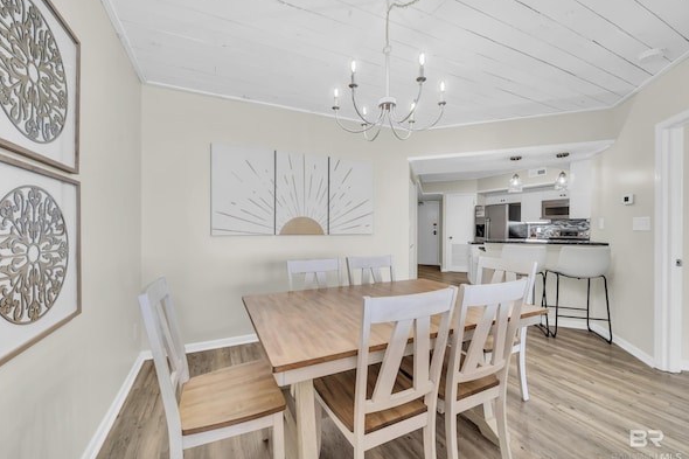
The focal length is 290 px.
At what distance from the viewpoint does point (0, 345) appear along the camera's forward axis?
772mm

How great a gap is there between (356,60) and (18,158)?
2014 millimetres

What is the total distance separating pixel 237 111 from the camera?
2.76m

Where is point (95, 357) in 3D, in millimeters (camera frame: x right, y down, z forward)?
(-1324, 680, 1456)

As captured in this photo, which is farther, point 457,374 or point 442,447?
point 442,447

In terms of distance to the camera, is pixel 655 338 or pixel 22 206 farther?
pixel 655 338

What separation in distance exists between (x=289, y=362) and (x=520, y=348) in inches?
66.7

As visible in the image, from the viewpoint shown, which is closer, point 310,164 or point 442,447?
point 442,447

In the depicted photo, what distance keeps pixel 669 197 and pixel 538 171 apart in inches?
104

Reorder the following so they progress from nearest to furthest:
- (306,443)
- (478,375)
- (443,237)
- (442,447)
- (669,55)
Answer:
(306,443) < (478,375) < (442,447) < (669,55) < (443,237)

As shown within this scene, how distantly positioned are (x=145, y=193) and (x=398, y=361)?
2489 mm

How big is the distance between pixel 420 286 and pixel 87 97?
7.65ft

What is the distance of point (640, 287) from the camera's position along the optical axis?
2.71m

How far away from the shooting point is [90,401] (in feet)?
4.60

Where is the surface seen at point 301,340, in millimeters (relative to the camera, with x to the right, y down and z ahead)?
(-182, 466, 1190)

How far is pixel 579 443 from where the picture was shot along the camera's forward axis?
5.31 ft

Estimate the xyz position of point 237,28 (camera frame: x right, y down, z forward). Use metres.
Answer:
(-0.69, -1.29, 1.81)

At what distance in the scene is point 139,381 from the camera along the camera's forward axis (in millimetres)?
2106

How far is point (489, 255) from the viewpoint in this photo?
3.94 meters

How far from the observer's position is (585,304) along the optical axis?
3.39 m

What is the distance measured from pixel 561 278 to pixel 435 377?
3189 mm

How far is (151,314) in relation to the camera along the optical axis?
1.00m

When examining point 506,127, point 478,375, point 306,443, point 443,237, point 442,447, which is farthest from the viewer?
point 443,237
